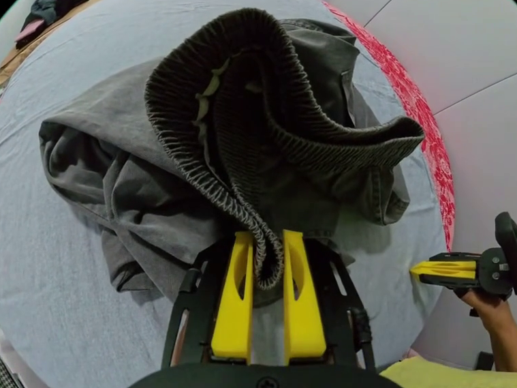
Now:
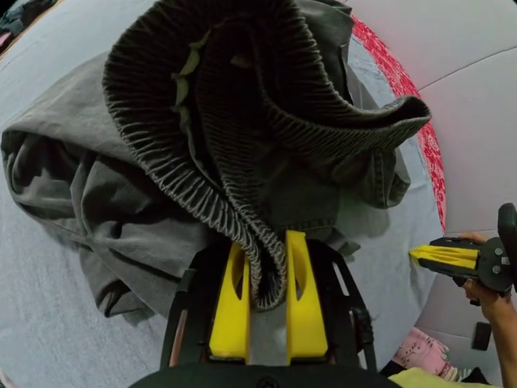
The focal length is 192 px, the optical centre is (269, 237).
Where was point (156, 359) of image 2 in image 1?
[156, 342]
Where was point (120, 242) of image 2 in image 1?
[139, 227]
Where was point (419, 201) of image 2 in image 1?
[425, 223]
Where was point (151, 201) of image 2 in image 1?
[170, 198]
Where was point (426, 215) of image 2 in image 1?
[431, 237]
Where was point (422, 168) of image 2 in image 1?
[430, 191]
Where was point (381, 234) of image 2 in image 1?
[381, 251]
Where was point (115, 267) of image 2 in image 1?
[132, 249]
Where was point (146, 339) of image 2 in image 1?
[149, 318]
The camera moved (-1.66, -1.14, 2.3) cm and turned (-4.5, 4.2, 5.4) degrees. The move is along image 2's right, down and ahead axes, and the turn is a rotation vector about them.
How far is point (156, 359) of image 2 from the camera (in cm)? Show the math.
Match in image 1: (156, 342)
Lens distortion: too large to triangulate
Estimated depth ≈ 15.3 cm
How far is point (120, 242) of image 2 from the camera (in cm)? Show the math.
Match in image 1: (139, 227)
Lens distortion: too large to triangulate
Estimated depth ≈ 10.1 cm
